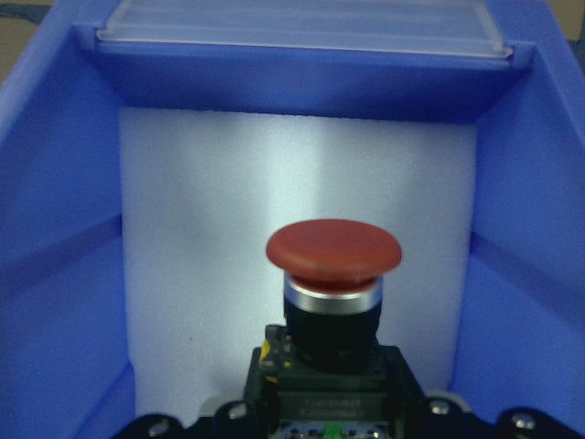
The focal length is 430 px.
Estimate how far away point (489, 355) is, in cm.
19.0
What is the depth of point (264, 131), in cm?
20.7
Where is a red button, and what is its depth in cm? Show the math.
Position in the image: (327, 253)
Edges: (267, 254), (400, 254)
Span in the image = 400 - 267 = 133 px
Real span ≈ 3.9 cm
Depth = focal length * real span / span in the image = 430 * 3.9 / 133 = 12.6 cm
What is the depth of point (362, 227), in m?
0.135
